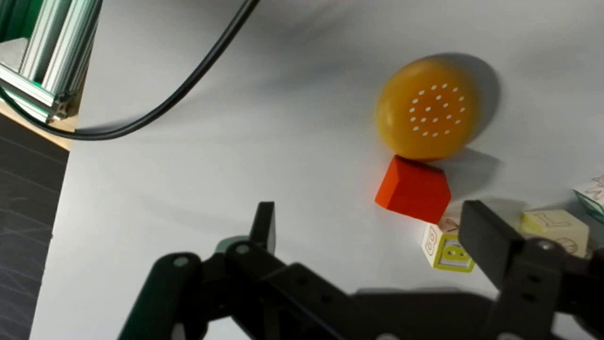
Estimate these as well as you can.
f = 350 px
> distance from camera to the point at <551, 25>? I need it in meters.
0.227 m
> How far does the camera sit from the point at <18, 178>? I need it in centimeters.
137.1 cm
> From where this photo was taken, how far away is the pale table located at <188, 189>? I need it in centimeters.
28.3 cm
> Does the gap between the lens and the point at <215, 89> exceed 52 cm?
No
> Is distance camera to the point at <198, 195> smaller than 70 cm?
Yes
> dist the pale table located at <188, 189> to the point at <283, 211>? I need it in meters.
0.079 m
